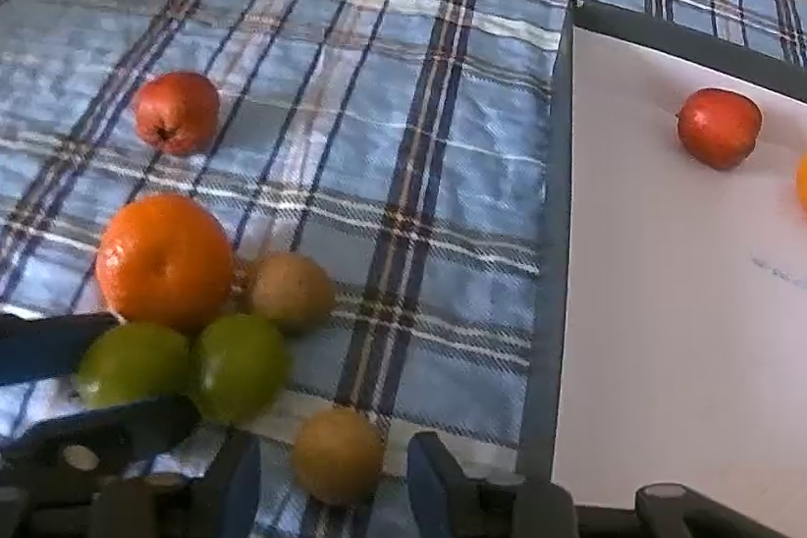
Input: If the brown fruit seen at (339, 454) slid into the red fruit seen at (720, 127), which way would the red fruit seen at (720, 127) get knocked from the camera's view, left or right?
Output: right
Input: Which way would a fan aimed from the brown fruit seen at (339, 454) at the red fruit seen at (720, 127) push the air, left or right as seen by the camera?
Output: right
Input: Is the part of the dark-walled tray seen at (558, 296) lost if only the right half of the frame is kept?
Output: no
